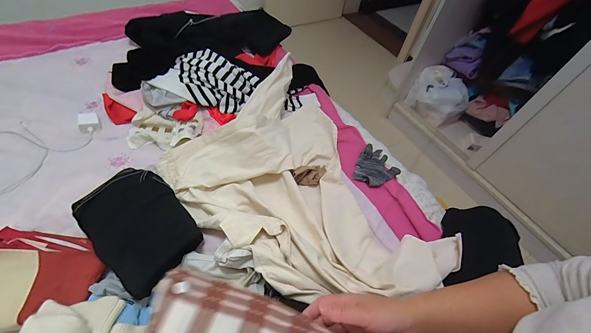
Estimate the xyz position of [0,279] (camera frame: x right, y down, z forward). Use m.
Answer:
(-0.550, 0.210, 0.490)

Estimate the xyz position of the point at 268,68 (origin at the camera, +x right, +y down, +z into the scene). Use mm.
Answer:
(-104, -373, 1001)

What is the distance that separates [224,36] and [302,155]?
0.660 metres

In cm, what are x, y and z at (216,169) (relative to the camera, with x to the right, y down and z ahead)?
(-20.2, 0.7, 67.7)

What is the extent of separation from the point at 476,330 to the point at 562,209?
4.293ft

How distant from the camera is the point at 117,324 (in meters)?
0.430

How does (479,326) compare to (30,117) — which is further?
(30,117)

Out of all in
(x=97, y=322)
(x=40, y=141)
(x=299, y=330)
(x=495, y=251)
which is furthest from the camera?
(x=40, y=141)

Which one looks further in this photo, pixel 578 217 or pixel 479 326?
pixel 578 217

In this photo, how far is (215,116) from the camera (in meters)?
0.831

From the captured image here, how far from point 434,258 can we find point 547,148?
3.501ft

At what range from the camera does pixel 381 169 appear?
2.523ft

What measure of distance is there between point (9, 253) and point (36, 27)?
3.291 ft

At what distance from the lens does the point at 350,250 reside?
0.591 m

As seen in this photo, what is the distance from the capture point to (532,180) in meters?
1.215

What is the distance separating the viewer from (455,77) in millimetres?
1522

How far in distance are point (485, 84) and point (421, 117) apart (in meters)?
0.363

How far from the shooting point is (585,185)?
1133 millimetres

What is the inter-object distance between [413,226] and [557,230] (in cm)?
105.3

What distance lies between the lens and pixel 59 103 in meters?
0.811

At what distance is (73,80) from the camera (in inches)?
34.34

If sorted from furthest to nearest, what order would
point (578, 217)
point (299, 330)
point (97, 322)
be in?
point (578, 217)
point (97, 322)
point (299, 330)

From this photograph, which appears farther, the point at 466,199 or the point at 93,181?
the point at 466,199
